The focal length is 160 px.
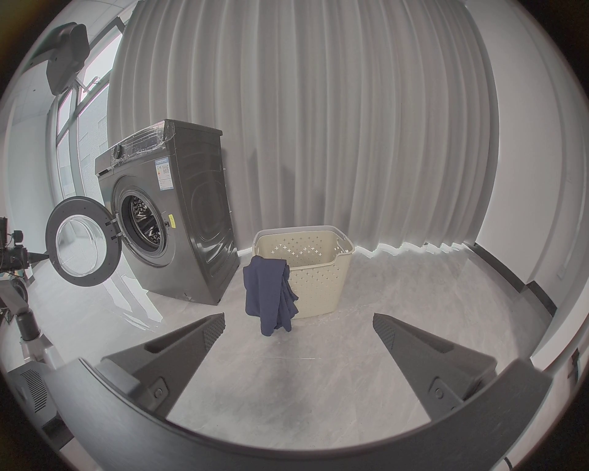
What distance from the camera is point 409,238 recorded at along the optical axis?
114.9 centimetres

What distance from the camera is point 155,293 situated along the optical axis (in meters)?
0.756

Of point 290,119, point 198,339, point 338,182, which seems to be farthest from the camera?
point 338,182

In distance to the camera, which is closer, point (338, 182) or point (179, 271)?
point (179, 271)

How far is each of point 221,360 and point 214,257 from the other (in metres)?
0.468

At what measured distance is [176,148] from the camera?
0.423 metres

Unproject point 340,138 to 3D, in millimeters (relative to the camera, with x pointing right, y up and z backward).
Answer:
(268, 570, -828)

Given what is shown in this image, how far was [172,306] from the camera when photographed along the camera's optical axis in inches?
27.36

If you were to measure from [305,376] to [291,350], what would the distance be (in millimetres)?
117

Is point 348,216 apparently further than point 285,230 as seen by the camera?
Yes

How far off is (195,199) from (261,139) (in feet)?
1.764

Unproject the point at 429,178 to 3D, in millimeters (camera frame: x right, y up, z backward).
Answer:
(986, 414, -905)

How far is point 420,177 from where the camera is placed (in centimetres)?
88.7

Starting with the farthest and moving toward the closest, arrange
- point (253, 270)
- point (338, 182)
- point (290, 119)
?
point (338, 182) → point (290, 119) → point (253, 270)

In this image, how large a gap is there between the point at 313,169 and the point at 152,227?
3.451 feet

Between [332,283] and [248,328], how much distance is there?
424 millimetres

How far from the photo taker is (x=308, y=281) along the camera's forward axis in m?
0.566

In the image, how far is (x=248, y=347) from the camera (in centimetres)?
55.4

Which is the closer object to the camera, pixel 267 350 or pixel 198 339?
pixel 198 339

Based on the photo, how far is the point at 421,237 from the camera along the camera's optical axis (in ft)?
3.660

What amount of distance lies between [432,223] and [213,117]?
5.875ft

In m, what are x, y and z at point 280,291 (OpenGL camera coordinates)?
(-0.047, -0.189, -0.512)

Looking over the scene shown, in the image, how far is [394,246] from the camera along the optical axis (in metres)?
1.164
